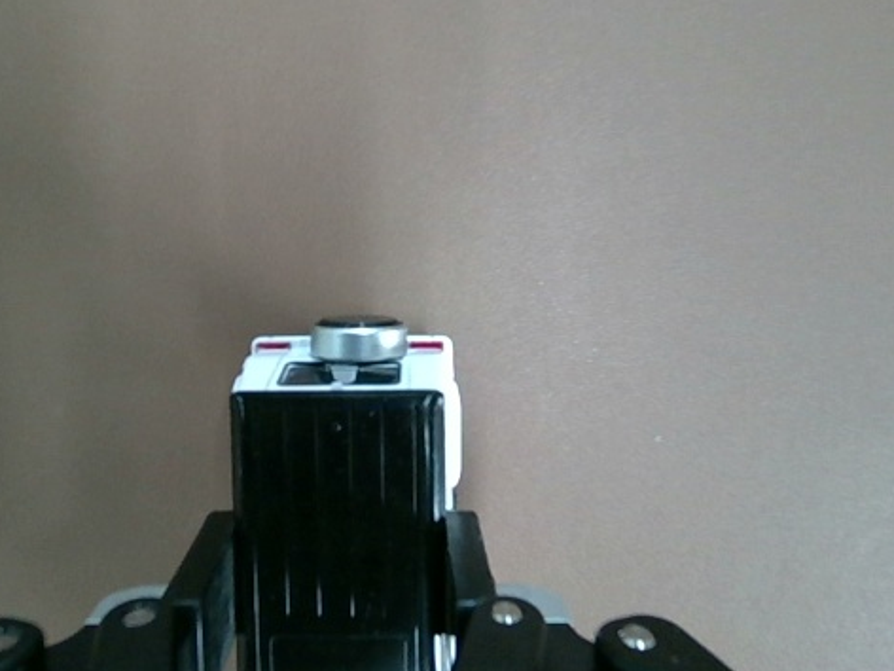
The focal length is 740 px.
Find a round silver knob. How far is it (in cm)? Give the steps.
Location: (345, 340)
Edge pixels: (311, 339), (406, 339)
Span in pixels = 406 - 311 = 95 px
Real span ≈ 2.1 cm
Depth = focal length · real span / span in pixels = 740 · 2.1 / 95 = 16.4 cm
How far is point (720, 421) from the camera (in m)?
0.20
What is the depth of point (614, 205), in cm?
19.9
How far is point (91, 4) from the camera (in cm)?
19.9
